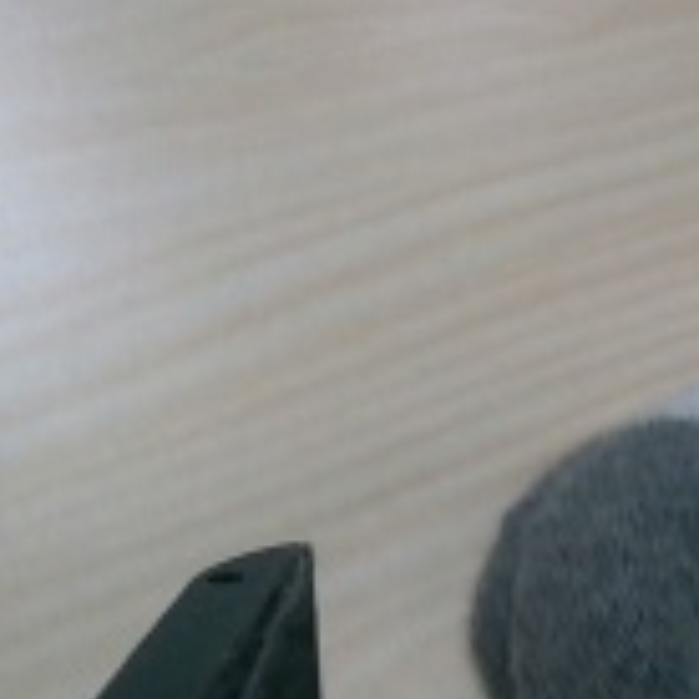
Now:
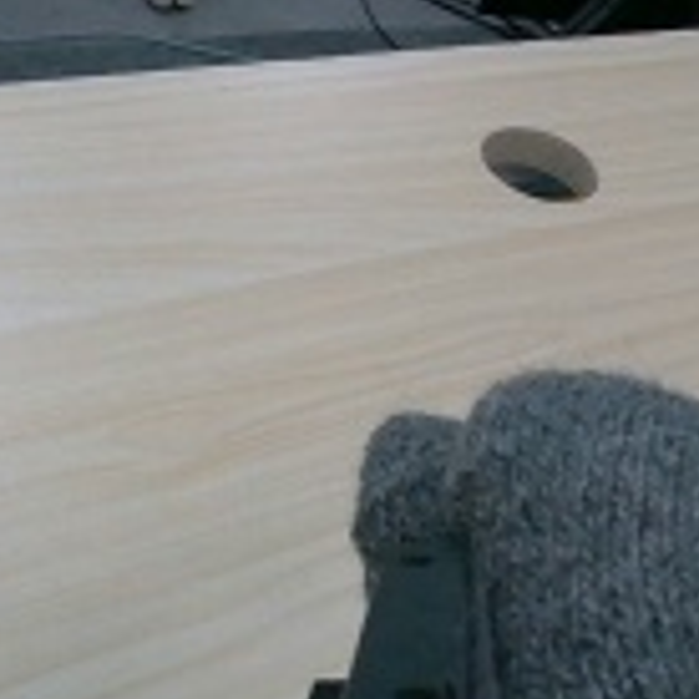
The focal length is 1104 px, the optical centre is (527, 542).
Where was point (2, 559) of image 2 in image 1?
[440, 96]
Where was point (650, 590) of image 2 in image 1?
moved
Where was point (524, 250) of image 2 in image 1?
out of view
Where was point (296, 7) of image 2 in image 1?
out of view
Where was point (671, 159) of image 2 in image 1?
out of view
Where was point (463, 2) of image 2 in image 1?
out of view
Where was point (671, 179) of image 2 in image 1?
out of view
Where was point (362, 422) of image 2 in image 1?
out of view
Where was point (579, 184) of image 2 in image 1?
out of view
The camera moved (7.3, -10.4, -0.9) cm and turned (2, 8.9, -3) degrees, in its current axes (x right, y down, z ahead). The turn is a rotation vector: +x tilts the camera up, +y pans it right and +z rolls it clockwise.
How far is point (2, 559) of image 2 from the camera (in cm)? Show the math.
In image 1: (440, 96)
Lens distortion: small
With the camera's turn undone = (440, 96) rotated by (-2, -8.9, 3) degrees = (289, 122)
Parallax in y = 122 - 559 = -437 px
Pixels from centre = 122 - 542 = -420 px
Depth = (focal length * move down - pixels from centre * move ahead) / parallax = (1104 * (-10.4) - (-420) * (-0.9)) / (-437) = (-11481.6 - 378) / (-437) = -11859.6 / (-437) = 27.1 cm
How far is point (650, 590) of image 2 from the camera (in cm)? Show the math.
In image 1: it moved, so can't triangulate
Estimated depth ≈ 8.9 cm
